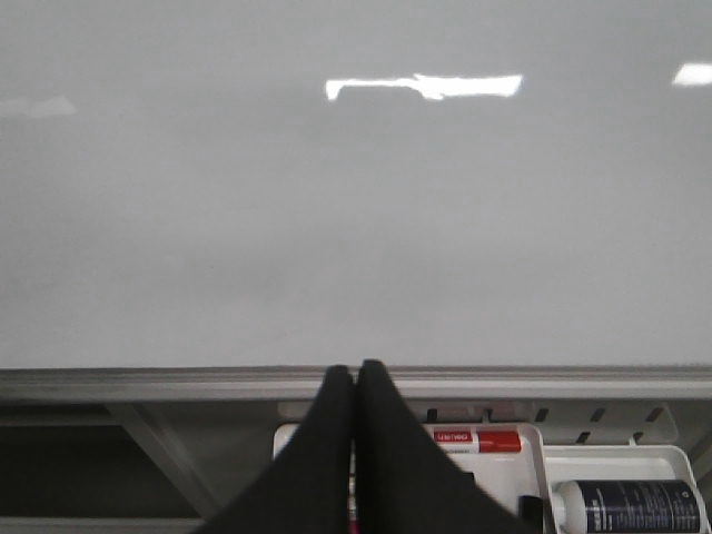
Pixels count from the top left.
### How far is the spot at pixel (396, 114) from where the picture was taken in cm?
25.0 cm or so.

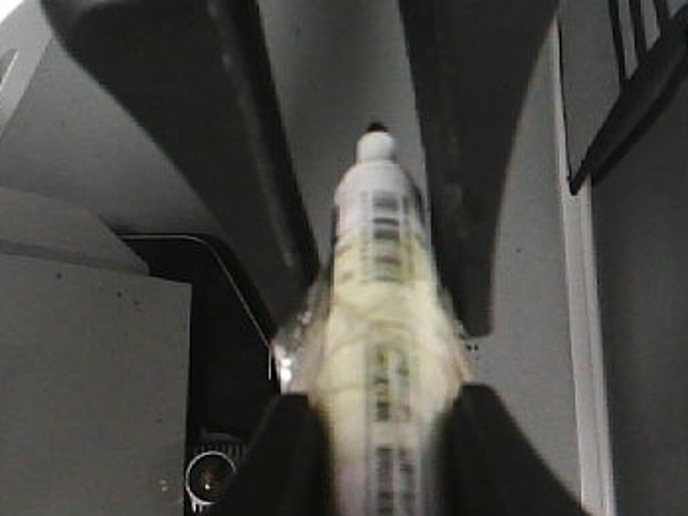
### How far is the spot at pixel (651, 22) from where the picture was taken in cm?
49.9 cm or so.

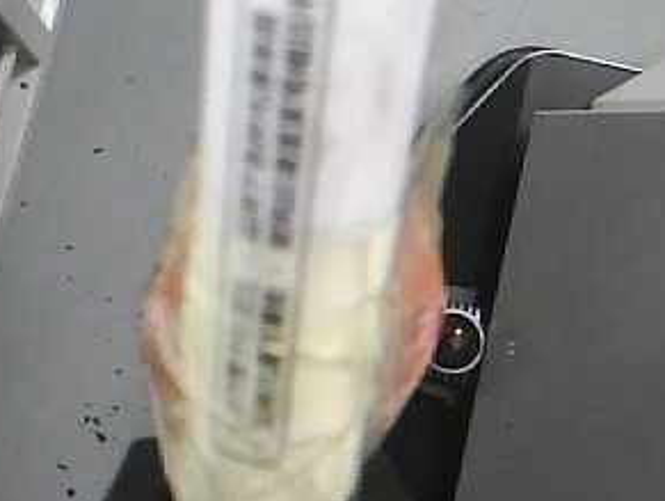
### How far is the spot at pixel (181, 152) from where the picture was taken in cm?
104.5 cm or so.

